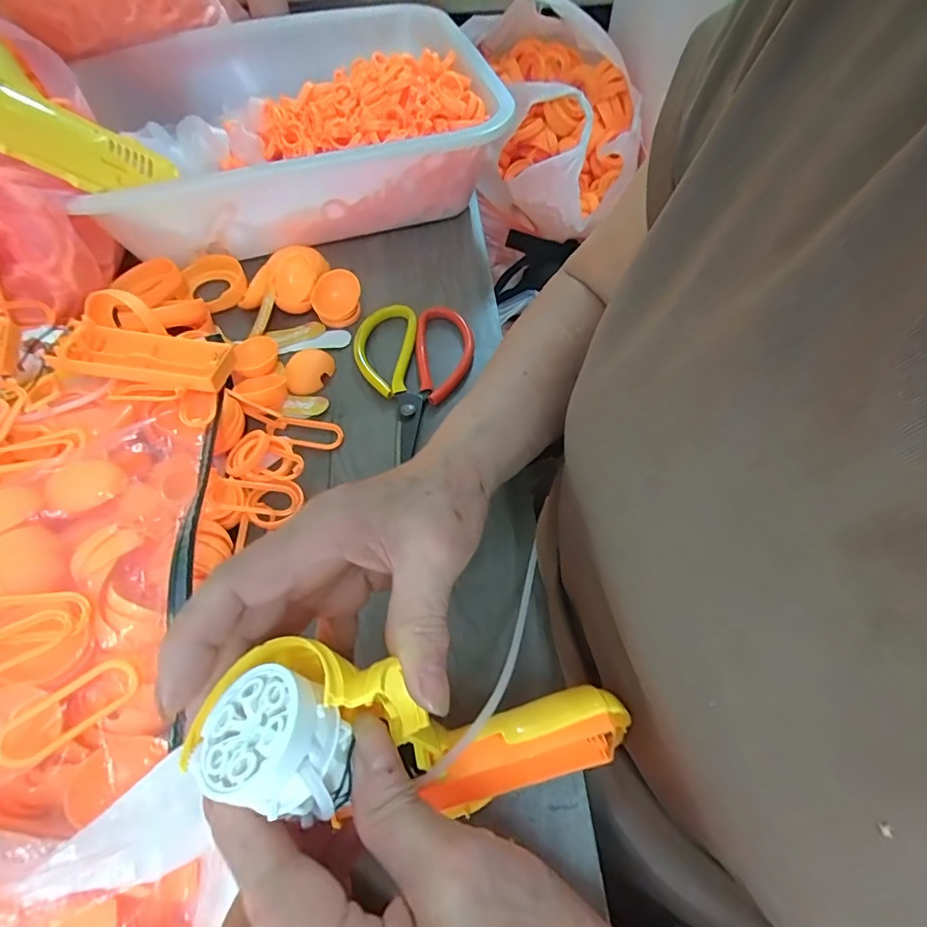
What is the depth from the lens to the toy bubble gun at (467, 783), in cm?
16.9
